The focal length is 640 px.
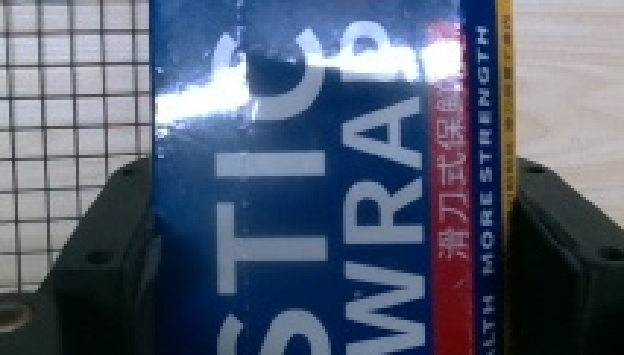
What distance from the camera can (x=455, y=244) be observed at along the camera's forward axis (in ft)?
0.247

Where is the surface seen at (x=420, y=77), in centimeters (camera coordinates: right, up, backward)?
(1.2, 1.2, -7.5)

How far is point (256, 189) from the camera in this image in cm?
7.4

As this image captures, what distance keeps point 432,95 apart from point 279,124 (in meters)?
0.018

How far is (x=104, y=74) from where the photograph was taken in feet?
0.850

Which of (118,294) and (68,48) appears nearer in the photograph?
(118,294)

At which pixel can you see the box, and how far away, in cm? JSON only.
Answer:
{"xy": [326, 104], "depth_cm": 7.4}

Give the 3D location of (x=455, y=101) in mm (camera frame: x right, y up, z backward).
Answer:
(17, 9, -75)

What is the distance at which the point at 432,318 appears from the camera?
2.96 inches

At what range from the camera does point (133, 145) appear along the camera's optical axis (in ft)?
0.862

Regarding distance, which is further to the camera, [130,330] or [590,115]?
[590,115]

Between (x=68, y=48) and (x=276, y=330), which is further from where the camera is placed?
(x=68, y=48)

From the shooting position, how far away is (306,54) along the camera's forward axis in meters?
0.074

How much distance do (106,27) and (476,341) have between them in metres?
0.225

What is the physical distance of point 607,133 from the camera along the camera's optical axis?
11.89 inches

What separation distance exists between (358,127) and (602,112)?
0.261 metres

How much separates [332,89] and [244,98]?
0.010 metres

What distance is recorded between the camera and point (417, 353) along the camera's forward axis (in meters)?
0.075
